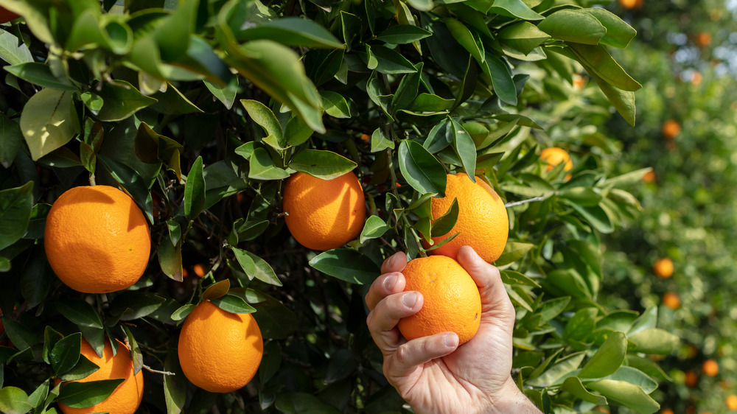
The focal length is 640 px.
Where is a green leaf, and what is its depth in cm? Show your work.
Location: (292, 33)
Edge pixels: (239, 32), (345, 45)
Size in the image = √((345 − 239)² + (45 − 32)²) = 107 px
Physical size ≈ 8.0 cm
Depth = focal length × physical size / size in the image = 640 × 8.0 / 107 = 47.9 cm
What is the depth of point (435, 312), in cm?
69.4
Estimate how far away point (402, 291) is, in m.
0.70
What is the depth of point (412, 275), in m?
0.70
